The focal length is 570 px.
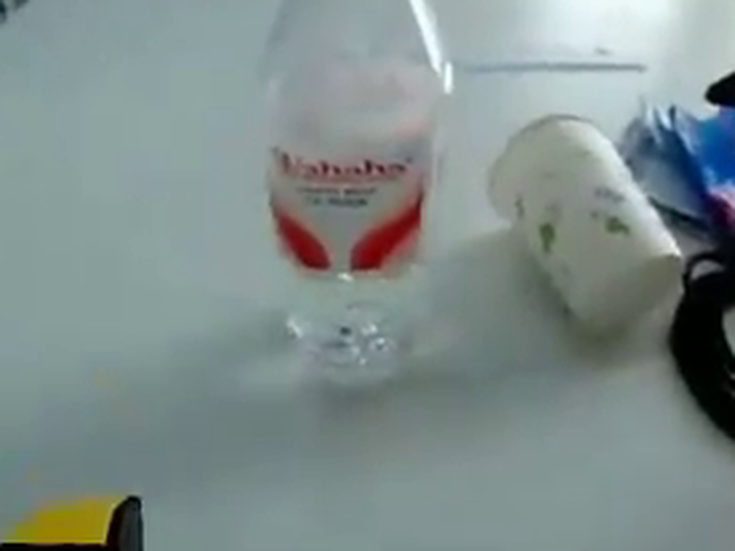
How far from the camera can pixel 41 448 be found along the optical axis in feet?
0.644

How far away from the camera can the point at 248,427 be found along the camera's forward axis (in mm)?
208

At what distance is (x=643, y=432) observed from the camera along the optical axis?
0.200 meters

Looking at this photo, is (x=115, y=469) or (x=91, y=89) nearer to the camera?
(x=115, y=469)

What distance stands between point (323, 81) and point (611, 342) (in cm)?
17.4

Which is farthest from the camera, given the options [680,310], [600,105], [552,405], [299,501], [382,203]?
[600,105]

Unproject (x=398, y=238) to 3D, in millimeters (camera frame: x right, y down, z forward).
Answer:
(9, -11, 167)

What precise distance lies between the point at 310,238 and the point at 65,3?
30.40 inches

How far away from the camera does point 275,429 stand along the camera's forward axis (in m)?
0.207

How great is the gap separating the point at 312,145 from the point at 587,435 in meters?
0.150

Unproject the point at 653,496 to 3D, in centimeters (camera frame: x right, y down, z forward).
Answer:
(10.4, 8.4, 17.9)

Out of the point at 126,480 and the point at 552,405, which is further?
the point at 552,405

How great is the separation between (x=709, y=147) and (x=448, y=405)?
0.254 m

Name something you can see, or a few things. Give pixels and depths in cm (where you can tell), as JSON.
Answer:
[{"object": "white counter", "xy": [59, 326], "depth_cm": 24.3}, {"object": "paper cup", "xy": [587, 224], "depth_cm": 21.3}, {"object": "clear water bottle", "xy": [350, 153]}]

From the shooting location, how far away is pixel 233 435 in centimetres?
20.5

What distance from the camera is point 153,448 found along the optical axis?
0.200 m

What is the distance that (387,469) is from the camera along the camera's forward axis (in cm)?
19.5

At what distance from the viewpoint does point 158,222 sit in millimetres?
298
